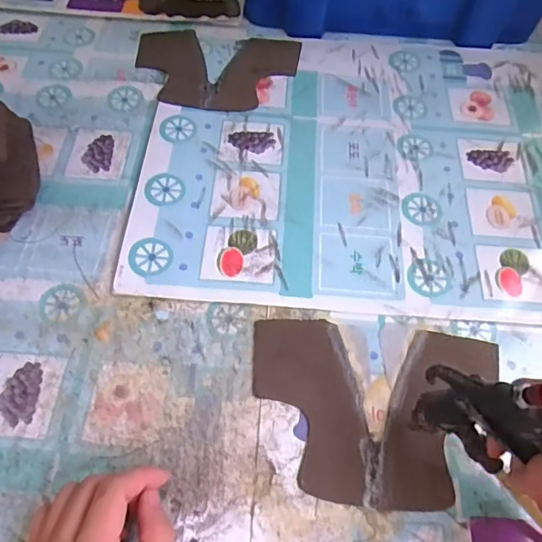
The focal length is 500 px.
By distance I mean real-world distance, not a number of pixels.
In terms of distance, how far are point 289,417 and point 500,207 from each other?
305 mm

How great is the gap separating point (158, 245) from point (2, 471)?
0.718 feet

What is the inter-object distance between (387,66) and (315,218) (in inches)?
10.17

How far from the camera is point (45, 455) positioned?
376mm

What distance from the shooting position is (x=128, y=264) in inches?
17.90

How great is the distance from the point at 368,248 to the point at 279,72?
271 millimetres

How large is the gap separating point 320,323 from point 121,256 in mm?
192

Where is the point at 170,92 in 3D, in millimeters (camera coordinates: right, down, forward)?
(-117, -207, 578)

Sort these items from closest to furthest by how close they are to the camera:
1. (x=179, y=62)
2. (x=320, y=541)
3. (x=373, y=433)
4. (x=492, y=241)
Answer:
(x=320, y=541), (x=373, y=433), (x=492, y=241), (x=179, y=62)

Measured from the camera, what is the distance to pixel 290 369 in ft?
1.357

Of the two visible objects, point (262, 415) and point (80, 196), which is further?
point (80, 196)

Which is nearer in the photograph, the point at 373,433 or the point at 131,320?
the point at 373,433

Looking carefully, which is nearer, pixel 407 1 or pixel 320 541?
pixel 320 541

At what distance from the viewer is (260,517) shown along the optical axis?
358mm

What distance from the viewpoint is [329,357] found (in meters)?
0.416

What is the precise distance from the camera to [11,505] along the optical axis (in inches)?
14.07

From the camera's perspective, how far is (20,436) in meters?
0.382

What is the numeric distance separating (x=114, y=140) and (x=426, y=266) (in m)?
0.352

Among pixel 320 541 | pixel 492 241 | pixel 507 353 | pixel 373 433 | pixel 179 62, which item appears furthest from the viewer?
pixel 179 62

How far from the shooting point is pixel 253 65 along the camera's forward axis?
24.19 inches

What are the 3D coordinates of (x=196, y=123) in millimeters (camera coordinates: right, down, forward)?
(-82, -162, 549)

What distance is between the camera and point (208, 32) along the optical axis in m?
0.644

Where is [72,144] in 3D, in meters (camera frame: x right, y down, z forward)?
(-0.215, -0.137, 0.541)
